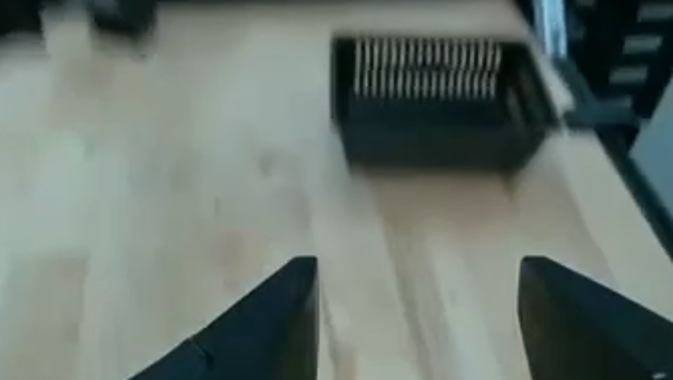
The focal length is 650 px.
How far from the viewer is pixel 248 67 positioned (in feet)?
1.781

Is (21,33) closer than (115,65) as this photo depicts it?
Yes

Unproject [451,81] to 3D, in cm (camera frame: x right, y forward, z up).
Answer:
(9.2, 51.4, 8.7)

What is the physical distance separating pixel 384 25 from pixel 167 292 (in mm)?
329

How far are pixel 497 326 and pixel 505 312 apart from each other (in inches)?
0.48

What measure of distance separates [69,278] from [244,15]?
30.3 centimetres

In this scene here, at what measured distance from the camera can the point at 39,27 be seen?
0.285 meters

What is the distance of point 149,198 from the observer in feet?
1.453

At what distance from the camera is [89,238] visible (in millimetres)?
417

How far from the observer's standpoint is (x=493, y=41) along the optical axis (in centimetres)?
49.8

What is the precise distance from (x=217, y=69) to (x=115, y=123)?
0.098 m

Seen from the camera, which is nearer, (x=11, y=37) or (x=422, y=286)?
(x=11, y=37)

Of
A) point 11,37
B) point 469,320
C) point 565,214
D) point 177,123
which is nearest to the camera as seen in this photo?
point 11,37

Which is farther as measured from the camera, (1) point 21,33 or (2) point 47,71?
(2) point 47,71

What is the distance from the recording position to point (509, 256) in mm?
419

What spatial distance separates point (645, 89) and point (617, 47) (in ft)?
0.265

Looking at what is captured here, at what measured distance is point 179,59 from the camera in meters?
0.548

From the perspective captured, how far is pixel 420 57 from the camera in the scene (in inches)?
19.83

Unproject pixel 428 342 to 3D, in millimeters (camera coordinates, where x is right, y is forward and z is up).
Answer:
(53, 375, -87)

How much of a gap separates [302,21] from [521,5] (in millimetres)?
218

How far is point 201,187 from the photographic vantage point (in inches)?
17.72

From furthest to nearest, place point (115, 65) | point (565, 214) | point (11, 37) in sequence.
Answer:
point (115, 65) > point (565, 214) > point (11, 37)

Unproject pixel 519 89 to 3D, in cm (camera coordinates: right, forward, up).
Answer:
(14.1, 49.4, 7.7)
